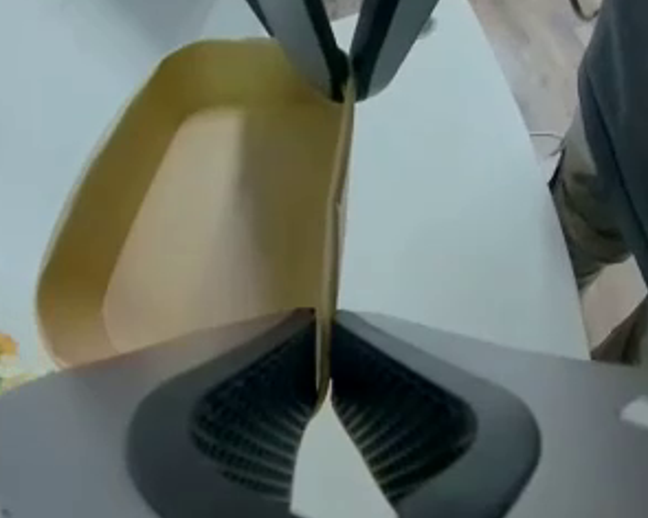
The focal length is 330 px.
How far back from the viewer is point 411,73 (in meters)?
0.386

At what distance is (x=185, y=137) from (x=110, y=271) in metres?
0.089

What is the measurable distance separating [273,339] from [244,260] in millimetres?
63

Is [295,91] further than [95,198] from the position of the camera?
Yes

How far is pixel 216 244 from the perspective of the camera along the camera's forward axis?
15.9 centimetres

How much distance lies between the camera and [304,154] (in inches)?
6.59

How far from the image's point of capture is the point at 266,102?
177 millimetres

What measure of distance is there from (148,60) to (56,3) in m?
0.297

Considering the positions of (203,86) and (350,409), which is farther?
(203,86)

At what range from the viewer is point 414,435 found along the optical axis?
86mm

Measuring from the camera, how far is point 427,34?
0.387 meters

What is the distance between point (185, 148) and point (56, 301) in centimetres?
10.9

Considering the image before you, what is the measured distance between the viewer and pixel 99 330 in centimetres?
15.0

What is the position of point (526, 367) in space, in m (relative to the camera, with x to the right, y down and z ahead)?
(0.047, 0.028, 0.075)

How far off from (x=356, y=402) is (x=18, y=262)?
680mm

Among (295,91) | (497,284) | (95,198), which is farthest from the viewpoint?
(497,284)

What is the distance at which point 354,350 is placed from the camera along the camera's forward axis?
10.6 centimetres

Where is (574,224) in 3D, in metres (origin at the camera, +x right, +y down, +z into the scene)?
(0.334, -0.025, 0.390)

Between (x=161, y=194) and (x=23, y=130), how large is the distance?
59.8cm

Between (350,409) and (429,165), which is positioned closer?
(350,409)

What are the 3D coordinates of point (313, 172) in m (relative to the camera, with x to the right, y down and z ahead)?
(-0.006, -0.043, 0.163)

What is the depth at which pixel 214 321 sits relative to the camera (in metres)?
0.152

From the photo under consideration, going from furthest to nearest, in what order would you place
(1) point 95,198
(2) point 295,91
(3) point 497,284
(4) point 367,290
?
(4) point 367,290 → (3) point 497,284 → (2) point 295,91 → (1) point 95,198
